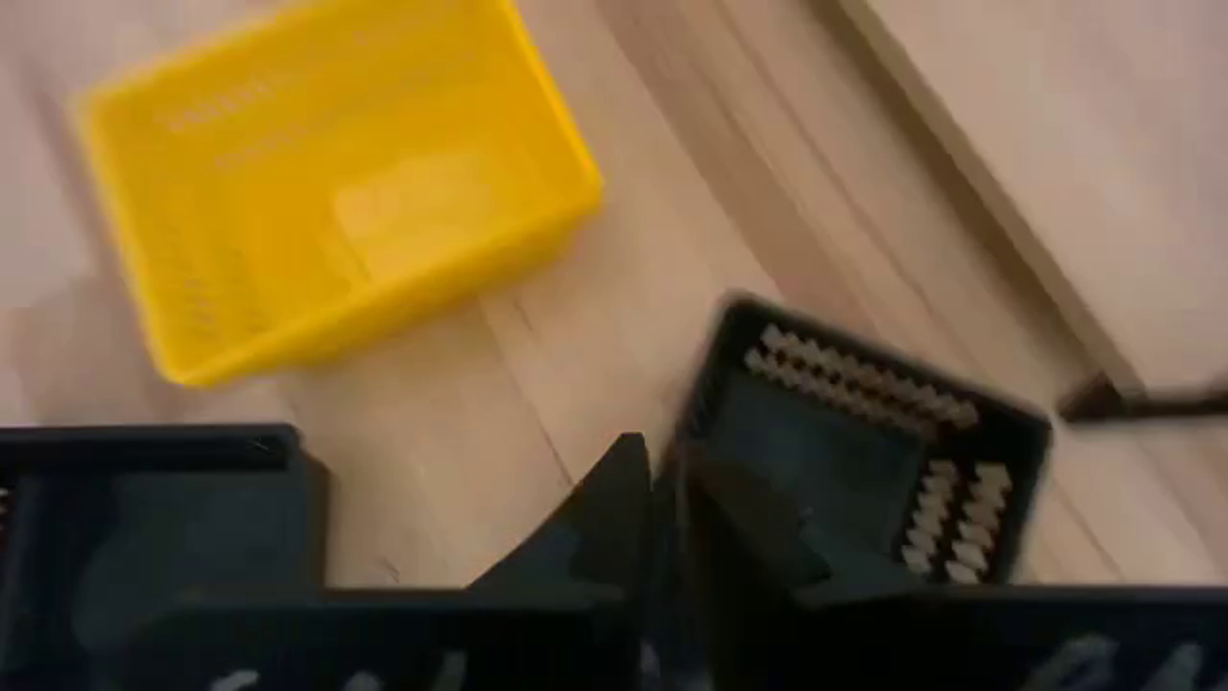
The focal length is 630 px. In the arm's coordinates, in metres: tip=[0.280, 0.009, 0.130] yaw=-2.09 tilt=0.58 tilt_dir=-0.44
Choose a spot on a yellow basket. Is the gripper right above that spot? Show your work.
Yellow basket: pixel (348, 171)
Where the gripper would land: (656, 475)
Offset right in the image ~ -0.136 m
Offset up in the image ~ 0.132 m
Image right, in the arm's axes = (cos(yaw), sin(yaw)) = (cos(-2.09), sin(-2.09)) = (-0.496, -0.868)
Image up, in the arm's axes = (-sin(yaw), cos(yaw)) = (0.868, -0.496)
Move = offset right * image right + offset up * image up = -0.136 * (-0.496, -0.868) + 0.132 * (0.868, -0.496) = (0.182, 0.053) m
New position = tip + move = (0.280, 0.009) + (0.182, 0.053) = (0.462, 0.062) m
Length of the move = sqrt(0.182**2 + 0.053**2) = 0.190 m
Lined up (within 0.02 m)? 0.190 >= 0.02, so no
